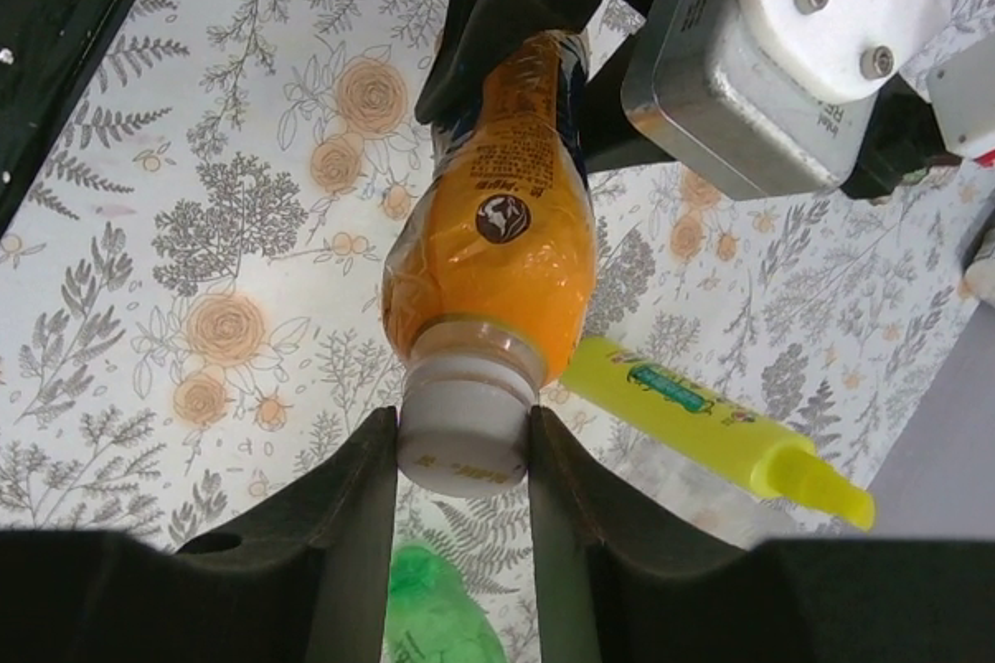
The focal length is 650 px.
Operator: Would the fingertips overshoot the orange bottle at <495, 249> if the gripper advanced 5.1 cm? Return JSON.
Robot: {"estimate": true}
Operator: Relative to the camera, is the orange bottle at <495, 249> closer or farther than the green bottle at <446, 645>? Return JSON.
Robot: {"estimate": "closer"}
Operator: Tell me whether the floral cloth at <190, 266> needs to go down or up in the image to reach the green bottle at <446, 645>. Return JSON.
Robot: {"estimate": "down"}
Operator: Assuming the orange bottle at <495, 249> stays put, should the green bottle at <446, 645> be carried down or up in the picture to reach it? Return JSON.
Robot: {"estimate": "up"}
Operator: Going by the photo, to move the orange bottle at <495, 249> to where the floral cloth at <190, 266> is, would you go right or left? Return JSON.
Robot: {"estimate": "left"}
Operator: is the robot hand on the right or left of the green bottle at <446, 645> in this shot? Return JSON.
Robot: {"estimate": "right"}
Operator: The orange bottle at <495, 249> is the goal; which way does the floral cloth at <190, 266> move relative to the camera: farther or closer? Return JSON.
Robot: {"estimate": "closer"}
